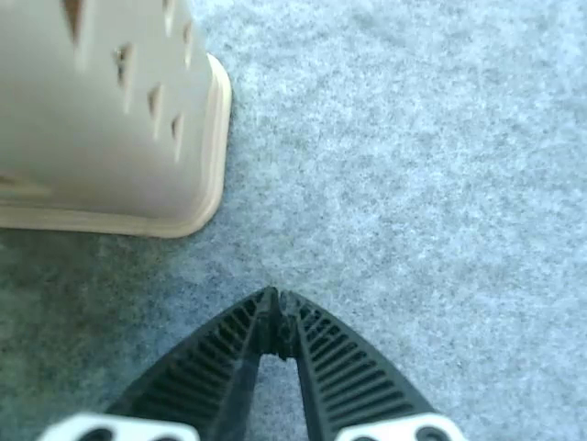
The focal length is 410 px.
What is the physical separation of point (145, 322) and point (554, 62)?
0.187 m

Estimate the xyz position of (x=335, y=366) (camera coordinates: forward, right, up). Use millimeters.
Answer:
(91, 7, -32)

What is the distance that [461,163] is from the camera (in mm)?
158

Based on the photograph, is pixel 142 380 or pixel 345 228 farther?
pixel 345 228

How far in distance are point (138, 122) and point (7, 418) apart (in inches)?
4.67

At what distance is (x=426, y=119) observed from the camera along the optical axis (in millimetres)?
162

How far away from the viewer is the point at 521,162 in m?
0.158

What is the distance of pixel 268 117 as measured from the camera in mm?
162

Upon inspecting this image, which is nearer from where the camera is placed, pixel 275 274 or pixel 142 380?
pixel 142 380

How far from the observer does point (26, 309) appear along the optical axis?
0.478 feet

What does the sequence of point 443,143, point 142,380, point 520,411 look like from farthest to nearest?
1. point 443,143
2. point 520,411
3. point 142,380

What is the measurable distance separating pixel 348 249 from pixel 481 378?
6.2 cm

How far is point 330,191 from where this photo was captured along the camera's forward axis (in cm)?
15.5

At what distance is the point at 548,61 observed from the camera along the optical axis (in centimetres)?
16.8

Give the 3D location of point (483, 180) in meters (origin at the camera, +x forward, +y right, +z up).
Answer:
(0.156, 0.067, 0.015)

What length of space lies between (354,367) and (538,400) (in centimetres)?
8.7

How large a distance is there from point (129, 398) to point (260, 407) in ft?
0.225

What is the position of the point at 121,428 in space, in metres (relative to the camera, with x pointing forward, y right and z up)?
(0.066, -0.029, -0.033)

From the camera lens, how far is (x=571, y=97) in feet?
0.537

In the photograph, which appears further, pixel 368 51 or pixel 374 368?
pixel 368 51

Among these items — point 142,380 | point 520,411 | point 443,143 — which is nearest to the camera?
point 142,380

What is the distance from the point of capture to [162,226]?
5.84 inches

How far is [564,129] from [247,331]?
0.470 ft
